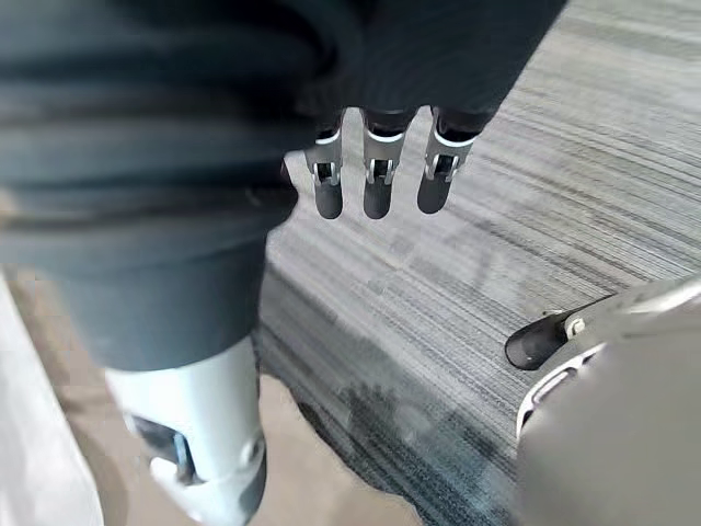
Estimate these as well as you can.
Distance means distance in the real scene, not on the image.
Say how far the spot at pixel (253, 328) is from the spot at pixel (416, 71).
61 mm

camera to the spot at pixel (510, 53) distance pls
63 mm

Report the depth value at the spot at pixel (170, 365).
62 mm

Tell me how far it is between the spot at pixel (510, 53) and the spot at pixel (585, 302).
581 mm

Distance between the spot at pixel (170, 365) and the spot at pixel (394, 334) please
587 mm

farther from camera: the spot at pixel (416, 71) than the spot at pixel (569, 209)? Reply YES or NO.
NO

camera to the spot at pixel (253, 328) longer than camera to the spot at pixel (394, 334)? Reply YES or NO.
NO

